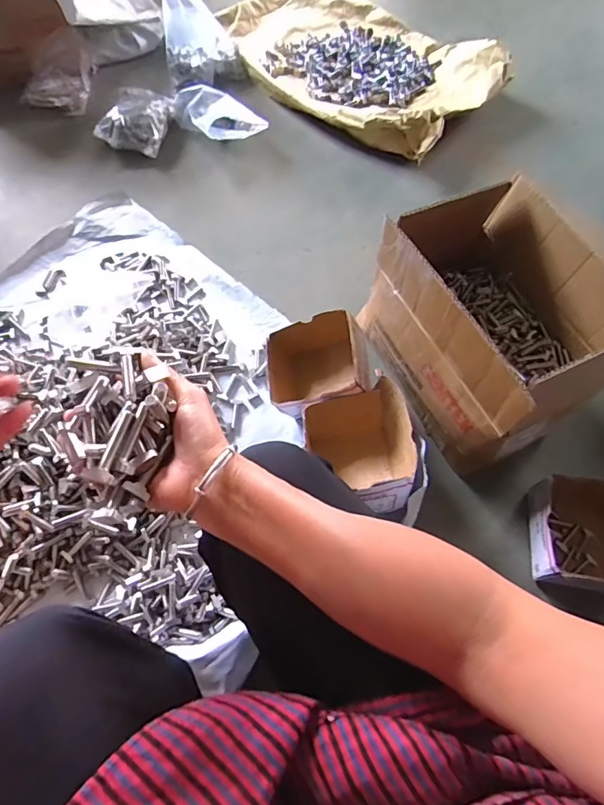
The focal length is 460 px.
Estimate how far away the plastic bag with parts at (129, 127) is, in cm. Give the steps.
Edges: (147, 89), (120, 150)
Physical size ≈ 15.3 cm
Size in the image = √((147 - 120)² + (150 - 89)²) = 67 px
Distance from the camera = focal length · physical size / size in the image = 460 · 15.3 / 67 = 105.0 cm
